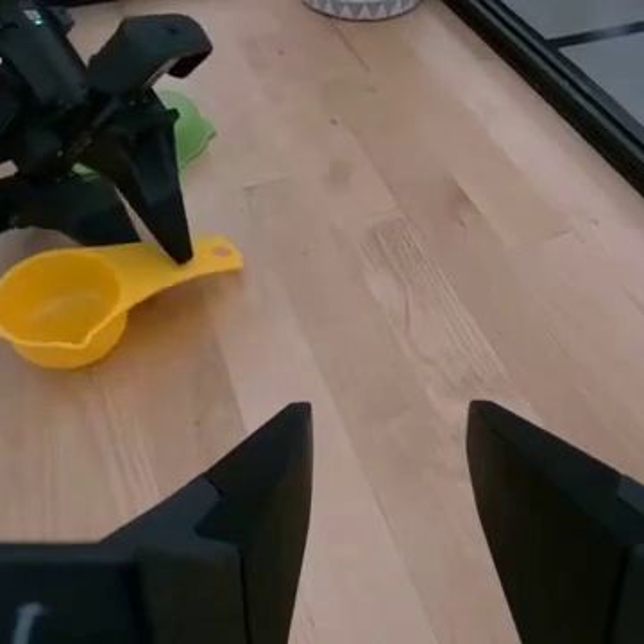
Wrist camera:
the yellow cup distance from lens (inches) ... 12.3
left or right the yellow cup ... left
